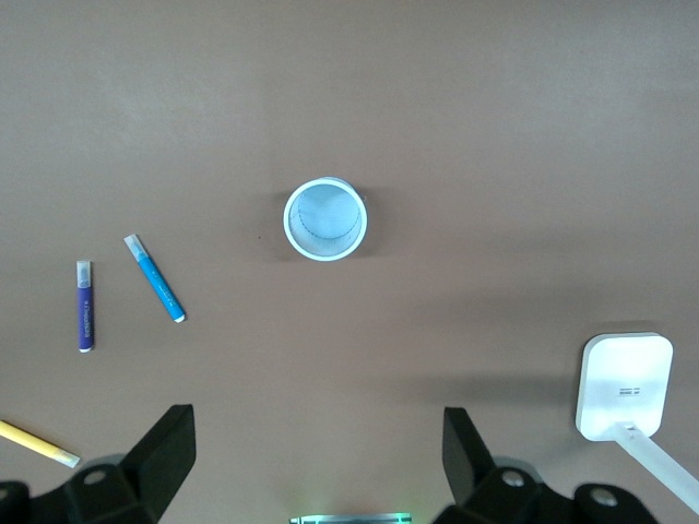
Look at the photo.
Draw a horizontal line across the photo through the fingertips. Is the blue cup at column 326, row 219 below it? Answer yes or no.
No.
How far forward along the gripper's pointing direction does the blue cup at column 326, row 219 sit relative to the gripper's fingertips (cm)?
39.4
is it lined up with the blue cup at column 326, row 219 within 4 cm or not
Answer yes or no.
No.
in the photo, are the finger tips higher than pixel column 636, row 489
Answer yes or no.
Yes.
